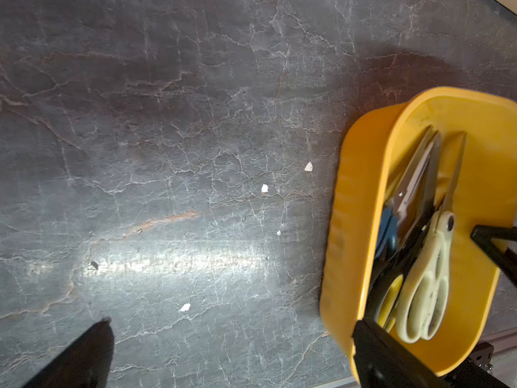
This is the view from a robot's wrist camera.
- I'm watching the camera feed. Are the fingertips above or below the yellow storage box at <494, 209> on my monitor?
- below
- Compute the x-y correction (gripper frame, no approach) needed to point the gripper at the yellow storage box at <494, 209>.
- right by 26.0 centimeters; down by 4.0 centimeters
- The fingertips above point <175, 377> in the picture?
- yes
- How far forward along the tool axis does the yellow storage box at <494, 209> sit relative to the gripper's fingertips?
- 15.1 centimeters
